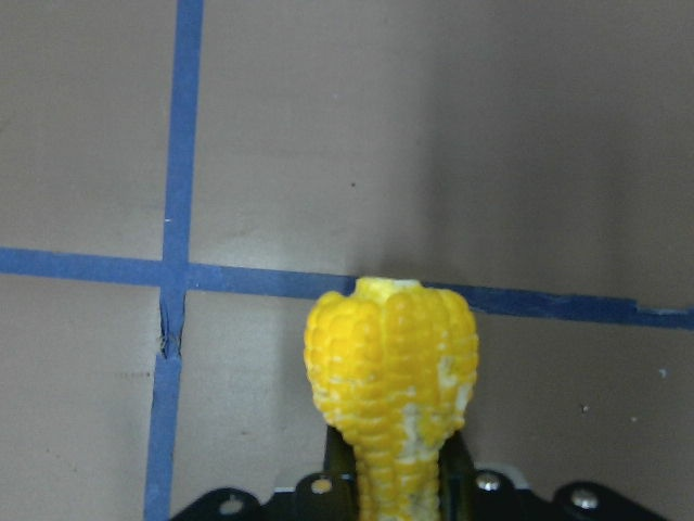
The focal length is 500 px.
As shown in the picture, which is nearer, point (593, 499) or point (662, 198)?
point (593, 499)

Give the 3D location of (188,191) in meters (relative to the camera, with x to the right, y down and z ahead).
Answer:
(-0.062, -0.027, 0.193)

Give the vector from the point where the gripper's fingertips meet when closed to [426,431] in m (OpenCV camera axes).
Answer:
(0.008, -0.012, -0.024)

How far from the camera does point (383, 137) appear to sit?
0.191 m

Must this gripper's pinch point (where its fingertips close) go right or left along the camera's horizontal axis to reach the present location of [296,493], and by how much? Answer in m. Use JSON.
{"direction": "left", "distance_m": 0.025}

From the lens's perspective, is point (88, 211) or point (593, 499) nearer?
point (593, 499)

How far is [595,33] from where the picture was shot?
0.622 feet

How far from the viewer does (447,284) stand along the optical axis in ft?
0.632

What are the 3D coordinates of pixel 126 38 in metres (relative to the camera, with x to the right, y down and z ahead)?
(-0.085, -0.085, 0.191)

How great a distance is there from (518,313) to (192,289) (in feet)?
0.412

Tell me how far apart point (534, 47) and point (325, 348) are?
0.458ft

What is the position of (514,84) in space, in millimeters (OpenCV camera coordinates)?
(62, -68, 190)

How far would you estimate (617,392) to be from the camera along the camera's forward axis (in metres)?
0.193

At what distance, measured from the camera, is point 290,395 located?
19.4 centimetres

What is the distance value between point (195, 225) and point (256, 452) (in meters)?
0.091

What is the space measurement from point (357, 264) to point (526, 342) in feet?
0.234

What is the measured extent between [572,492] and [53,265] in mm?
189

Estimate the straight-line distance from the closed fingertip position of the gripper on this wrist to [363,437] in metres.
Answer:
0.030

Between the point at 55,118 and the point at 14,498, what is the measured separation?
0.149 meters

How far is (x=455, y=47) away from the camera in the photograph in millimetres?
190

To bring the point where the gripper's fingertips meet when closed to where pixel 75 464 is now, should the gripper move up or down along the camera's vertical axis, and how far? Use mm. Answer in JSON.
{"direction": "down", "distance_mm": 21}

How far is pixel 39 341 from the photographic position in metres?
0.194

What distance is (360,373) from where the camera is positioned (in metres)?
0.134

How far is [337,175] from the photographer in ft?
0.630
